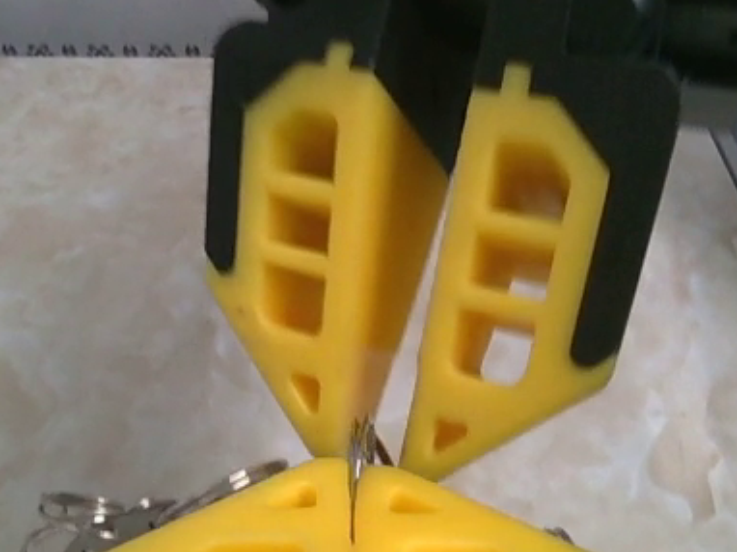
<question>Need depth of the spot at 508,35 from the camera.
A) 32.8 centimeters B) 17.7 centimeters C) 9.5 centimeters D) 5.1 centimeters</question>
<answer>C) 9.5 centimeters</answer>
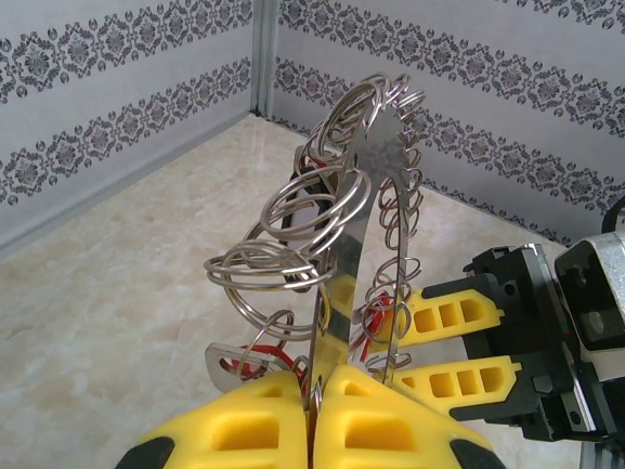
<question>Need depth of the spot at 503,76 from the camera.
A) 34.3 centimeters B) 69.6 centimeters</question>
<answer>B) 69.6 centimeters</answer>
